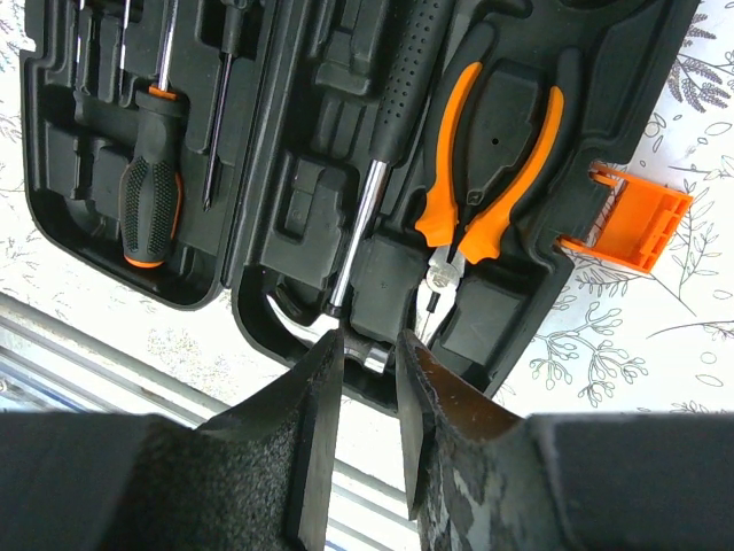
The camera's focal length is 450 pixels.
Query: For someone facing the camera, would it be right to tell them the orange-handled pliers near [462, 240] is on their left compared to the stubby screwdriver near [151, 186]?
Result: Yes
Query: If a scanner swept across the photo starting from its right edge, which would it reach first, the orange-handled pliers near [462, 240] or the stubby screwdriver near [151, 186]?
Result: The orange-handled pliers
